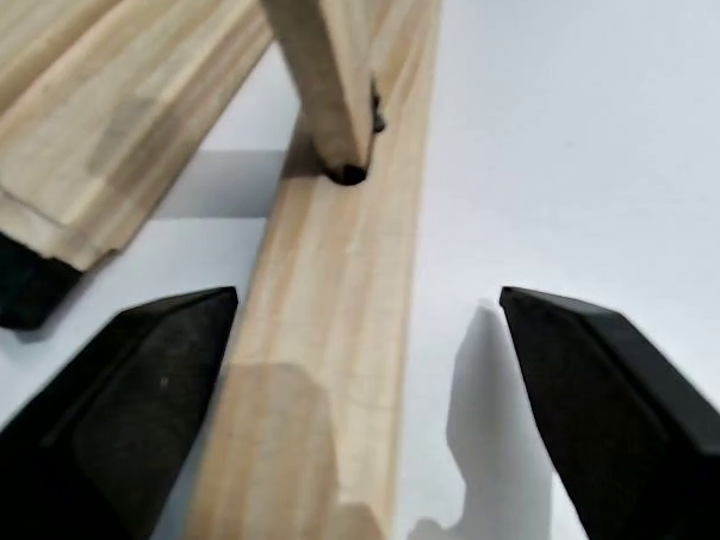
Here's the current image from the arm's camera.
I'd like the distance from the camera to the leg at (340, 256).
7.6 centimeters

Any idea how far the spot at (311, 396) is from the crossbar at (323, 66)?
5.4 centimeters

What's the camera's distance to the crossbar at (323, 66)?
5.6 centimeters

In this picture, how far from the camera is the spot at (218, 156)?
13.3 centimeters

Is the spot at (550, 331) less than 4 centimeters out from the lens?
no

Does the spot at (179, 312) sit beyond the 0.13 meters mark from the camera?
no

